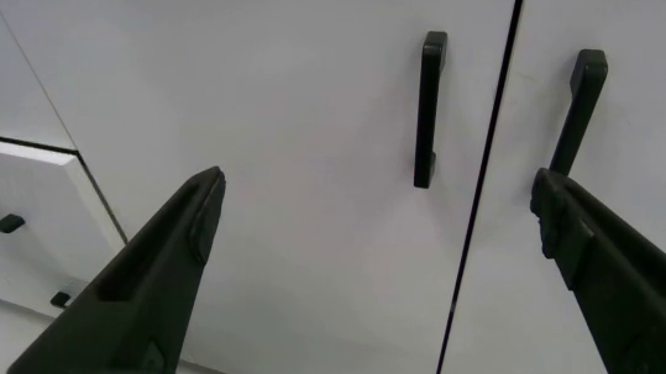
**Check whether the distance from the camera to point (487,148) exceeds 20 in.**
no

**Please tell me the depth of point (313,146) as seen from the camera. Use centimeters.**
30.9

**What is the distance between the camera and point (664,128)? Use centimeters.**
21.5

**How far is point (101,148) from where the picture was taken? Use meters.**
0.403

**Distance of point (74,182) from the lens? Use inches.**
17.5

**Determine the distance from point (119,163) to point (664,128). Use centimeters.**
44.2

